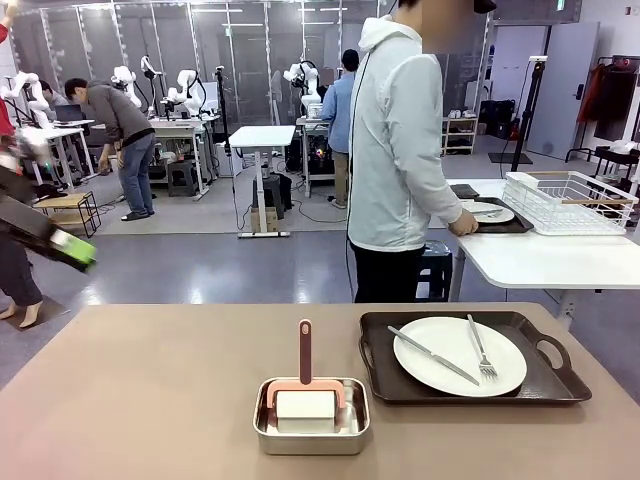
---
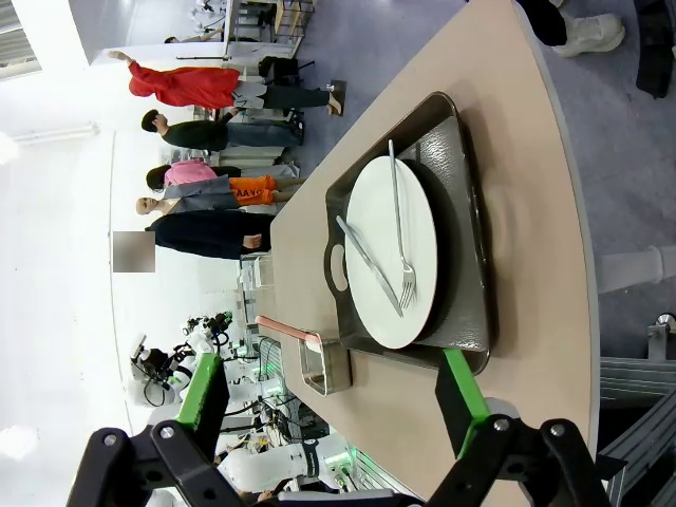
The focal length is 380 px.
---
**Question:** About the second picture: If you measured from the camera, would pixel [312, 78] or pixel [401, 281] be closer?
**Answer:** pixel [401, 281]

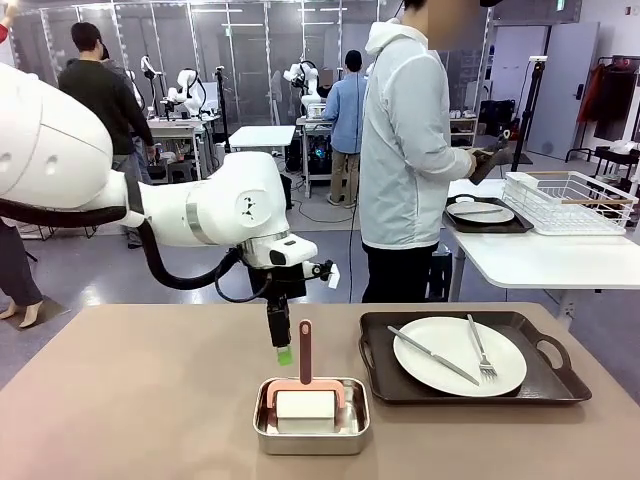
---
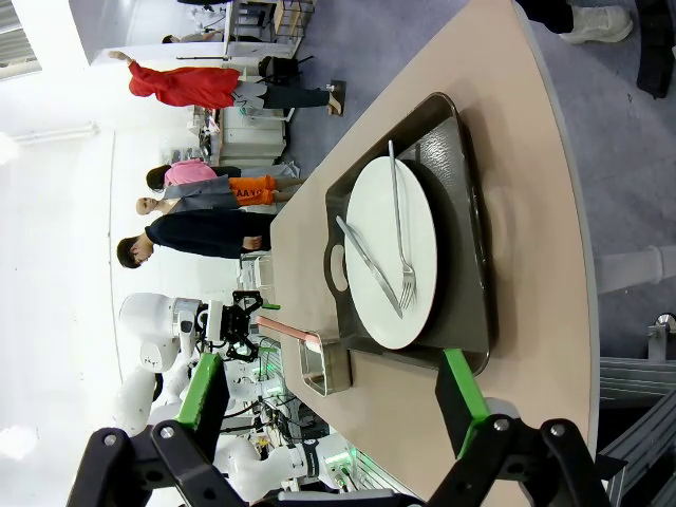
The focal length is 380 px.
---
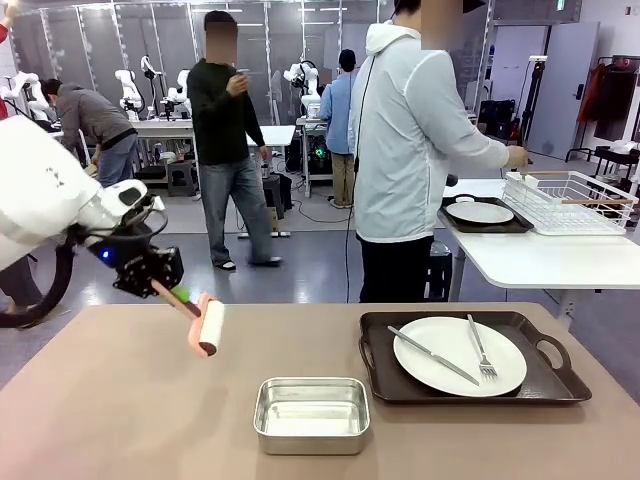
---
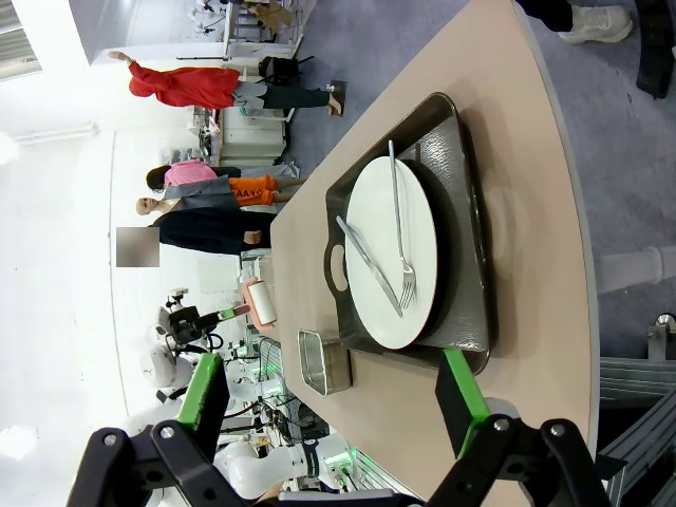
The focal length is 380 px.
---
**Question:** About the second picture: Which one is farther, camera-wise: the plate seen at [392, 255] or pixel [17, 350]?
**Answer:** pixel [17, 350]

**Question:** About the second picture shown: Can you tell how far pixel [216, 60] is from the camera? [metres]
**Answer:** 3.55 m

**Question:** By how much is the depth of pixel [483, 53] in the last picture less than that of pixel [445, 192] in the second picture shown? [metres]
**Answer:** 0.08 m

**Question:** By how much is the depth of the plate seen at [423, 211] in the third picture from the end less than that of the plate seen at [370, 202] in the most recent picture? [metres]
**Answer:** 0.13 m

